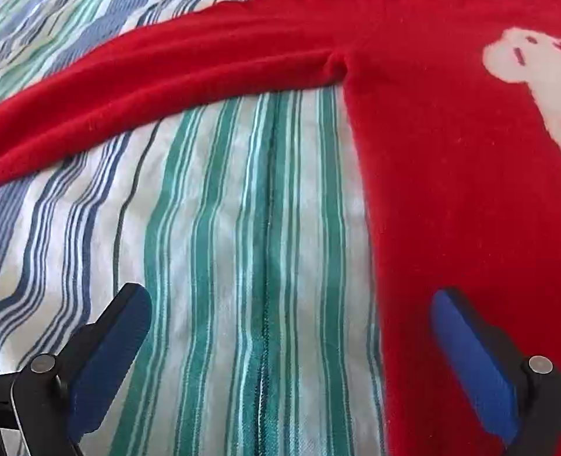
**I want to know how far the point at (11,230) is from the striped bedspread at pixel (236,268).
[A] 12 cm
[B] 18 cm**
A

**I want to know how far the red sweater at pixel (457,151) is from the point at (427,406).
[A] 11 cm
[B] 5 cm
[C] 3 cm**
A

**I want to know how far the point at (213,349) is from the point at (381,144).
[A] 24 cm
[B] 52 cm
[C] 11 cm**
C

**I want to know how far the point at (283,386) is from the point at (175,435).
[A] 1 cm
[B] 8 cm
[C] 2 cm
[D] 4 cm**
D

**depth of the striped bedspread at pixel (236,268)
[A] 13 cm
[B] 23 cm**
A

**Depth comparison between the point at (136,26) and the point at (381,144): which is farther?
[A] the point at (381,144)
[B] the point at (136,26)**
B

**Is the red sweater at pixel (457,151) at less than 8.1 cm from the camera?
[A] No
[B] Yes**
A

